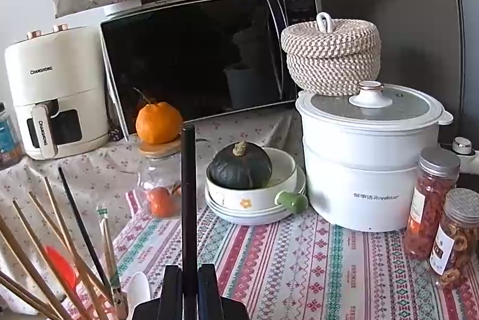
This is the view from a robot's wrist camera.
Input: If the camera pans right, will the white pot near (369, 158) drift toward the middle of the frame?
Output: Yes
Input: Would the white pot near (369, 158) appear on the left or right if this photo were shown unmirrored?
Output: Right
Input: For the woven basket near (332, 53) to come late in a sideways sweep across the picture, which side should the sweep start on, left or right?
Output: Left
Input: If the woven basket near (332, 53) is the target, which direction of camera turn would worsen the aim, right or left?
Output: Left
